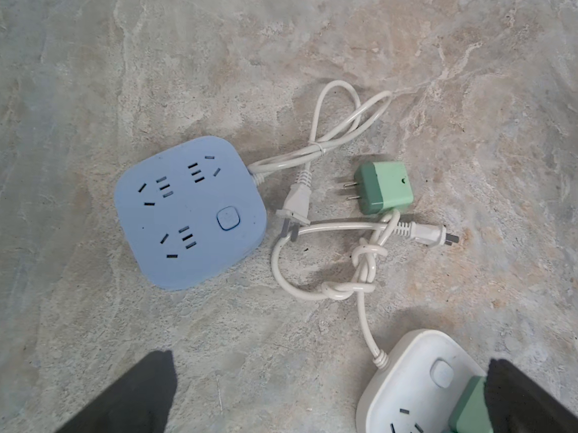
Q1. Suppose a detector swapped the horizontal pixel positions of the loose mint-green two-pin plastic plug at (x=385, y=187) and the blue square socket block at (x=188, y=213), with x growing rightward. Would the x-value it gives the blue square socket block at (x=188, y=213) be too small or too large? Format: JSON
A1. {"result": "too large"}

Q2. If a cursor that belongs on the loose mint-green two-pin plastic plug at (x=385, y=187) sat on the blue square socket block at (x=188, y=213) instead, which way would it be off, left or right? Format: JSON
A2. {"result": "left"}

